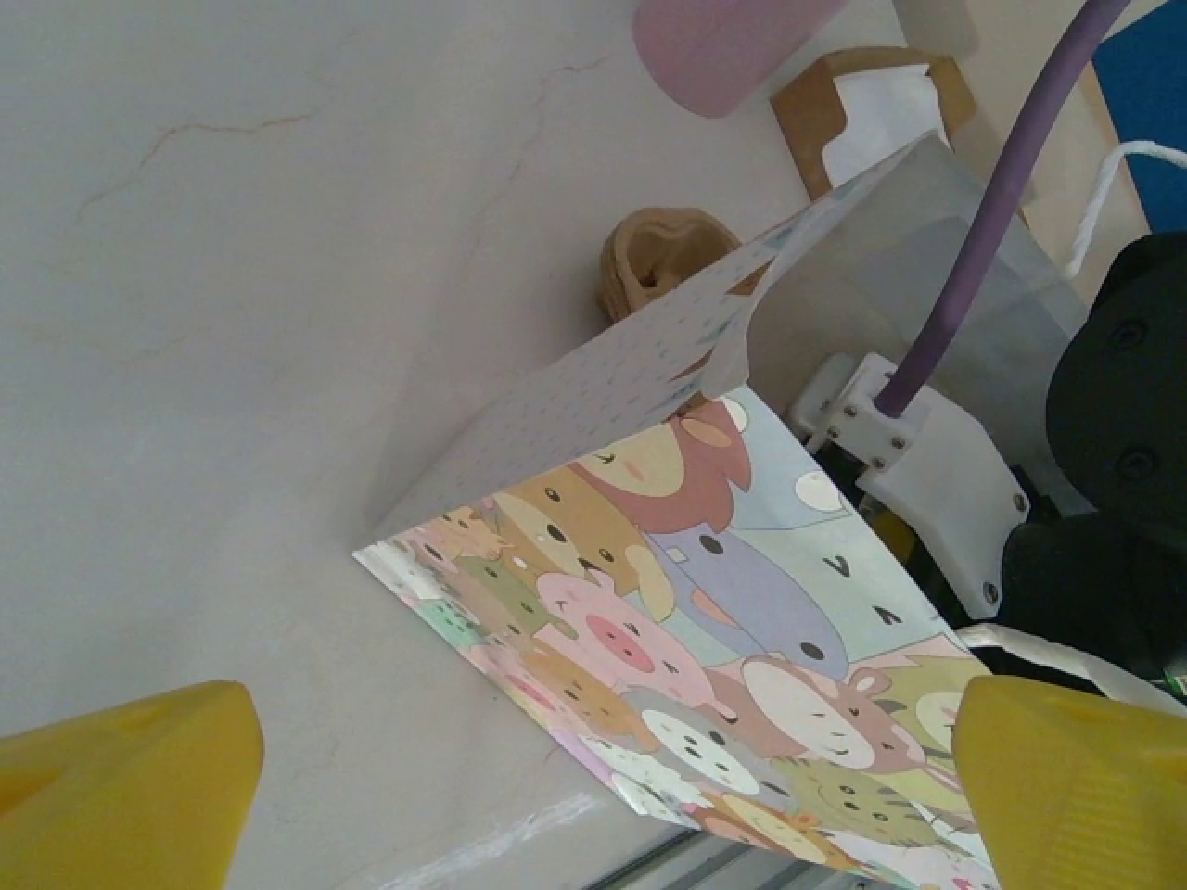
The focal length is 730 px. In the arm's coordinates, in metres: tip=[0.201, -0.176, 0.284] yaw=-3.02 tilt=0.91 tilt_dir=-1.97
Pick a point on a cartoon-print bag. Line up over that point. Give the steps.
Cartoon-print bag: pixel (653, 573)
Where the gripper would land: (269, 690)
Offset right in the picture ~ 0.068 m
Offset up in the picture ~ 0.032 m
Picture right, in the arm's axes = (cos(yaw), sin(yaw)) = (cos(-3.02), sin(-3.02)) = (-0.993, -0.121)
Picture up, in the arm's axes = (-sin(yaw), cos(yaw)) = (0.121, -0.993)
Move = offset right * picture right + offset up * picture up = 0.068 * (-0.993, -0.121) + 0.032 * (0.121, -0.993) = (-0.064, -0.040) m
Target = tip + move = (0.201, -0.176) + (-0.064, -0.040) = (0.137, -0.216) m
Distance to move = sqrt((-0.064)**2 + (-0.040)**2) = 0.075 m
Lined up before moving (within 0.02 m)? 0.075 >= 0.02, so no
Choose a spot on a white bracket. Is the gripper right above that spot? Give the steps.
White bracket: pixel (937, 471)
Where the gripper would land: (269, 690)
Offset right in the picture ~ 0.133 m
Offset up in the picture ~ 0.058 m
Picture right, in the arm's axes = (cos(yaw), sin(yaw)) = (cos(-3.02), sin(-3.02)) = (-0.993, -0.121)
Picture up, in the arm's axes = (-sin(yaw), cos(yaw)) = (0.121, -0.993)
Move = offset right * picture right + offset up * picture up = 0.133 * (-0.993, -0.121) + 0.058 * (0.121, -0.993) = (-0.125, -0.074) m
Target = tip + move = (0.201, -0.176) + (-0.125, -0.074) = (0.076, -0.250) m
Distance to move = sqrt((-0.125)**2 + (-0.074)**2) = 0.145 m
Lined up (within 0.02 m)? 0.145 >= 0.02, so no
